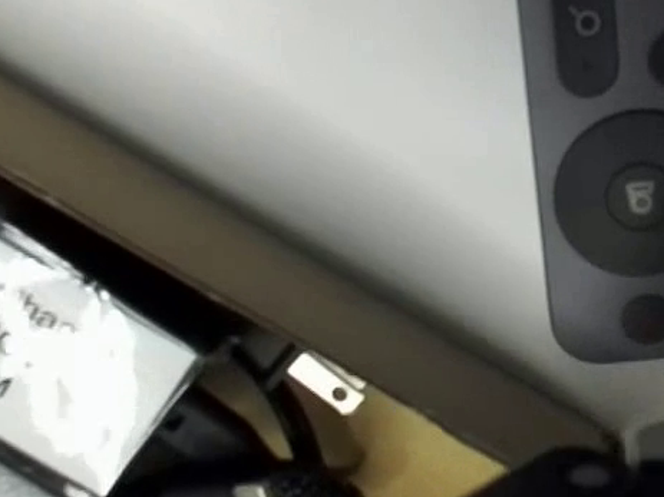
the dark grey remote control at 627,88 camera range (m)	0.215
nearest pick (the spot at pixel 572,73, the spot at pixel 651,420)	spot at pixel 572,73
estimated depth of the small dark round button at 648,320 (m)	0.234
distance camera to the spot at pixel 504,292 (m)	0.244
estimated depth of the spot at pixel 190,232 (m)	0.227
the small dark round button at 648,320 to the dark grey remote control at 627,88 dist (m)	0.055
range the spot at pixel 572,73 to the spot at pixel 504,292 (m)	0.056
